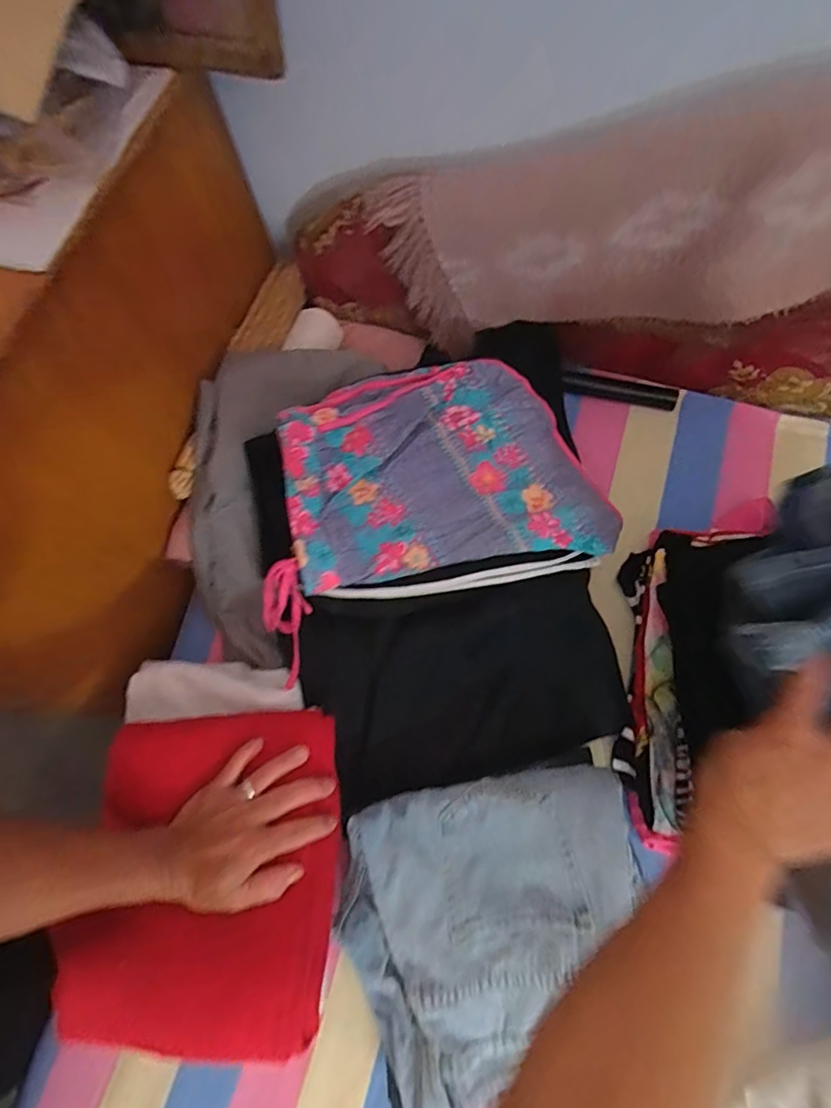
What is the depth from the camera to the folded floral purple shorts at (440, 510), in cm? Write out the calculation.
Edges: (263, 610), (621, 521)
Actual size across the line of sight ≈ 36.3 cm
Size in the image = √((621 - 263)² + (610 - 521)²) = 369 px
Focal length ≈ 510 px
Depth = focal length × actual size / size in the image = 510 × 36.3 / 369 = 50.2 cm
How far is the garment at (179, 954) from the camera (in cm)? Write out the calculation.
Edges: (195, 719), (195, 1062)
Actual size across the line of sight ≈ 27.7 cm
Size in the image = 1062 - 719 = 343 px
Depth = focal length × actual size / size in the image = 510 × 27.7 / 343 = 41.2 cm
